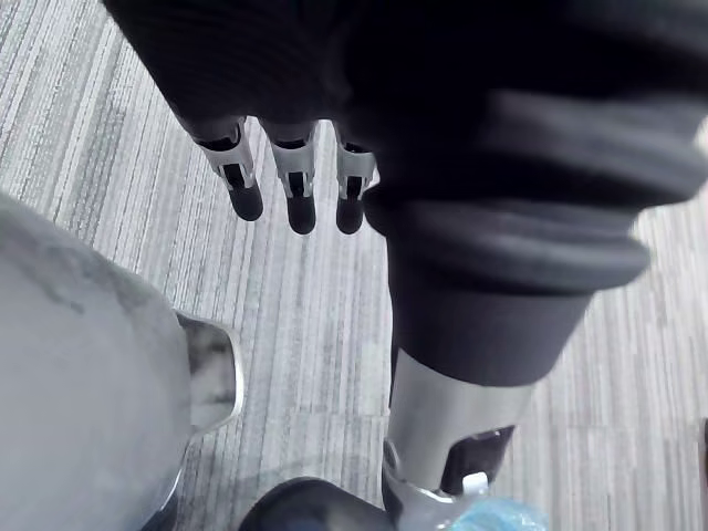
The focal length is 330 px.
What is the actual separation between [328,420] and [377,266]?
0.782ft

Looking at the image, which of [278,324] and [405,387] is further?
[278,324]

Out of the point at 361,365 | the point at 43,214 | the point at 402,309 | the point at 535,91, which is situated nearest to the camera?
the point at 535,91

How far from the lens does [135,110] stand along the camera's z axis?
40.3 centimetres

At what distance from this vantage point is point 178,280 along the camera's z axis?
1.283 ft

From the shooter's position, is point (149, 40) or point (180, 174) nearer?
point (149, 40)

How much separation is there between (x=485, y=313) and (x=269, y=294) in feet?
1.345

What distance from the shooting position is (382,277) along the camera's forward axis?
1.754 ft

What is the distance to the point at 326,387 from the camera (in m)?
0.455

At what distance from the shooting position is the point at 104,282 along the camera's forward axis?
0.340ft

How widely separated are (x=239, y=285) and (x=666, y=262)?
4.493ft

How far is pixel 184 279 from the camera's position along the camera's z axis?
39.5 cm

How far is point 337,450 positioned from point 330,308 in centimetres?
19.1

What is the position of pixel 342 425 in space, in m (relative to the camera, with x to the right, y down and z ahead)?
(-0.029, 0.204, 0.456)

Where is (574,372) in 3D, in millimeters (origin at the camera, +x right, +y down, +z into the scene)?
(472, 215, 747)

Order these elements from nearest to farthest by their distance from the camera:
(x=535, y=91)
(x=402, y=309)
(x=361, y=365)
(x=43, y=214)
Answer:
1. (x=535, y=91)
2. (x=402, y=309)
3. (x=43, y=214)
4. (x=361, y=365)

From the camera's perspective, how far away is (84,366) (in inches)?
3.40

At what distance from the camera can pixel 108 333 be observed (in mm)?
97

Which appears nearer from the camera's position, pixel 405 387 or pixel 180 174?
pixel 405 387

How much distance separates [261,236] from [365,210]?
40.6 centimetres

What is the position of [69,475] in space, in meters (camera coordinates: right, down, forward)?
(-0.074, 0.050, 0.082)

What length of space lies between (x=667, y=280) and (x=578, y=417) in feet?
2.357

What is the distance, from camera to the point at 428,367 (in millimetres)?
67
